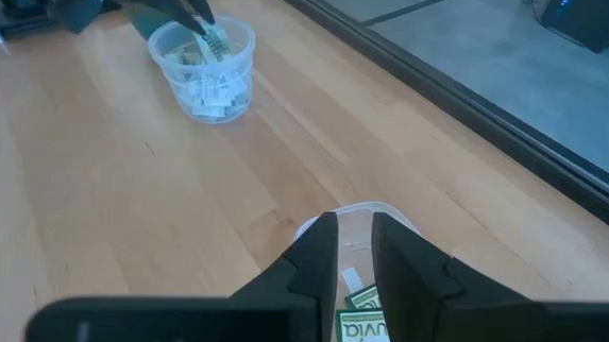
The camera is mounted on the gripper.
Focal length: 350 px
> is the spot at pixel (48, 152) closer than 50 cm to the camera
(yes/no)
Yes.
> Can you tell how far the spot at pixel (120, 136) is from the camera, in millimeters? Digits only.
402
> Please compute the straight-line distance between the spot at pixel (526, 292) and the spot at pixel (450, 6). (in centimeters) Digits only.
299.2
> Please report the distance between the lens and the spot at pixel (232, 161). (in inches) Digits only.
14.7
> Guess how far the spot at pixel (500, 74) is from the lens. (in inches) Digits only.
80.6
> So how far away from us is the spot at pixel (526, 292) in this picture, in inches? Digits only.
10.2
